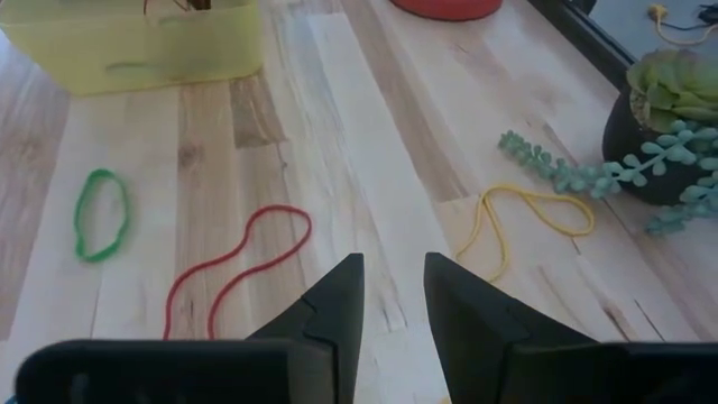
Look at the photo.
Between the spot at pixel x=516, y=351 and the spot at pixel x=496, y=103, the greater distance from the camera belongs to the spot at pixel x=496, y=103.
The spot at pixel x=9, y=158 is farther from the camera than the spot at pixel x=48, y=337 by 70 mm.
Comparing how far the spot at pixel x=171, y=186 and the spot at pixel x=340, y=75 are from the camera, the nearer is the spot at pixel x=171, y=186.
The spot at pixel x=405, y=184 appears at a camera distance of 273 mm.
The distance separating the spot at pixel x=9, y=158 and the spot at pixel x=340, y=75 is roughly 268 mm.
